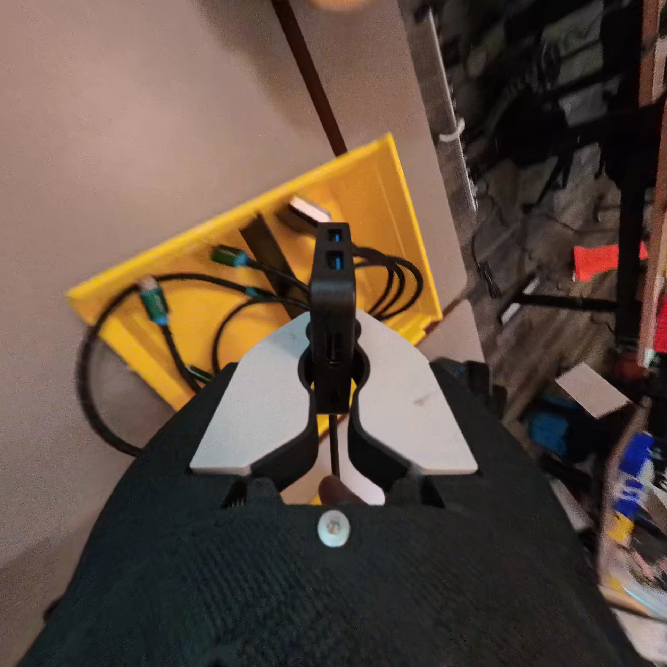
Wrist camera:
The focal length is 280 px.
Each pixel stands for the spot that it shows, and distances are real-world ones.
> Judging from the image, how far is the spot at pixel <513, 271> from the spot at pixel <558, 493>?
About 2.51 meters
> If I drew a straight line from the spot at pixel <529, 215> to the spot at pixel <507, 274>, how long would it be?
About 0.45 meters
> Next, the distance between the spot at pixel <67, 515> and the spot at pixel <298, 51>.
About 0.52 meters
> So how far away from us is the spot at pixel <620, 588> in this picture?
About 3.19 meters
